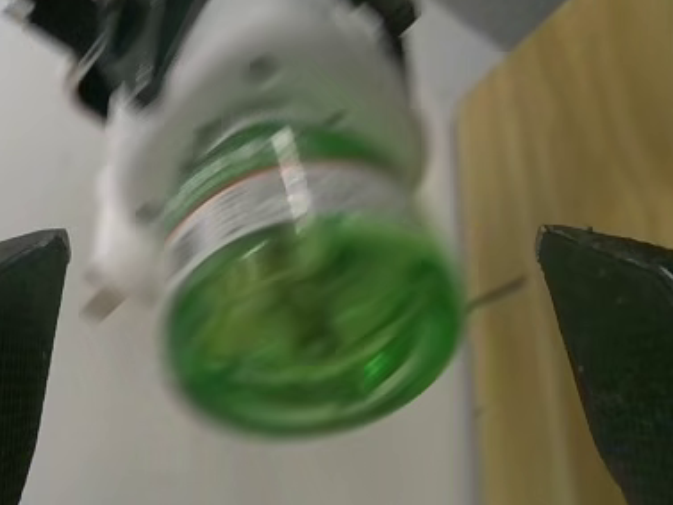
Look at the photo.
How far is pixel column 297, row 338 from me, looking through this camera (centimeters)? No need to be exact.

12 centimeters

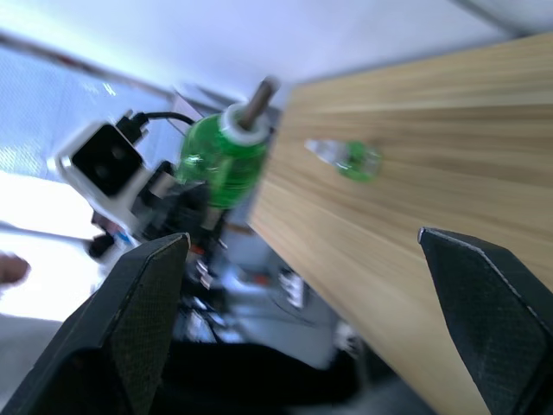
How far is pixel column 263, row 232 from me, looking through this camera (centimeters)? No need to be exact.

66 centimeters

